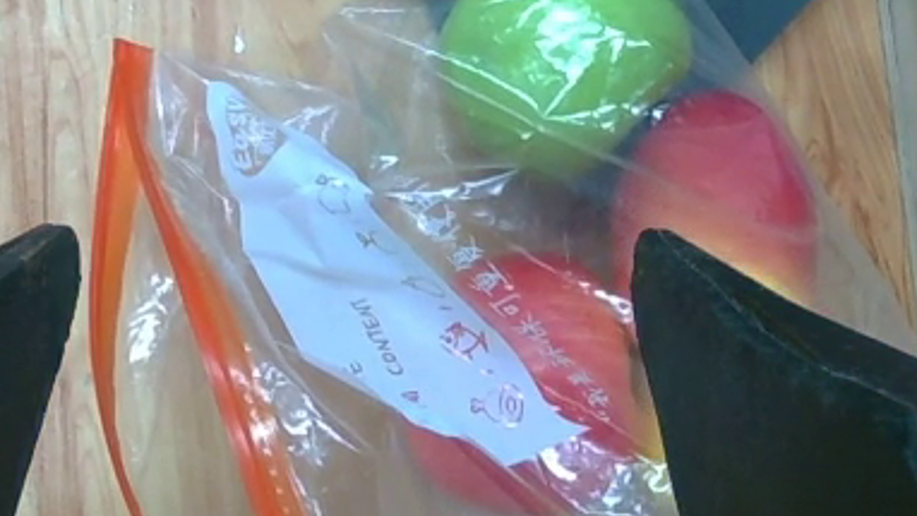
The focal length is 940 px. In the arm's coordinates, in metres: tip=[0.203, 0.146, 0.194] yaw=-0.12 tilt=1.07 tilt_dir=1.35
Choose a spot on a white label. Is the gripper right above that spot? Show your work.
White label: pixel (368, 310)
Where the gripper would land: (294, 278)
Error right in the image ≈ 0.019 m
Error up in the image ≈ -0.009 m
Image right, in the arm's axes = (cos(yaw), sin(yaw)) = (cos(-0.12), sin(-0.12)) = (0.993, -0.120)
Image up, in the arm's axes = (-sin(yaw), cos(yaw)) = (0.120, 0.993)
Move = error right × image right + error up × image up = 0.019 × (0.993, -0.120) + (-0.009) × (0.120, 0.993) = (0.018, -0.011) m
Goal = tip + move = (0.203, 0.146) + (0.018, -0.011) = (0.221, 0.135) m
Distance to move = √(0.018² + (-0.011)²) = 0.021 m
Lined up (within 0.02 m)? 0.021 ≥ 0.02, so no
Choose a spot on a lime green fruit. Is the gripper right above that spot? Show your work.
Lime green fruit: pixel (567, 39)
Where the gripper would land: (294, 278)
Error right in the image ≈ 0.079 m
Error up in the image ≈ 0.071 m
Image right, in the arm's axes = (cos(yaw), sin(yaw)) = (cos(-0.12), sin(-0.12)) = (0.993, -0.120)
Image up, in the arm's axes = (-sin(yaw), cos(yaw)) = (0.120, 0.993)
Move = error right × image right + error up × image up = 0.079 × (0.993, -0.120) + 0.071 × (0.120, 0.993) = (0.087, 0.061) m
Goal = tip + move = (0.203, 0.146) + (0.087, 0.061) = (0.290, 0.207) m
Distance to move = √(0.087² + 0.061²) = 0.106 m
Lined up (within 0.02 m)? 0.106 ≥ 0.02, so no
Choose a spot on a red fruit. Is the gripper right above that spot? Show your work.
Red fruit: pixel (716, 174)
Where the gripper would land: (294, 278)
Error right in the image ≈ 0.114 m
Error up in the image ≈ 0.029 m
Image right, in the arm's axes = (cos(yaw), sin(yaw)) = (cos(-0.12), sin(-0.12)) = (0.993, -0.120)
Image up, in the arm's axes = (-sin(yaw), cos(yaw)) = (0.120, 0.993)
Move = error right × image right + error up × image up = 0.114 × (0.993, -0.120) + 0.029 × (0.120, 0.993) = (0.117, 0.015) m
Goal = tip + move = (0.203, 0.146) + (0.117, 0.015) = (0.320, 0.161) m
Distance to move = √(0.117² + 0.015²) = 0.118 m
Lined up (within 0.02 m)? 0.118 ≥ 0.02, so no
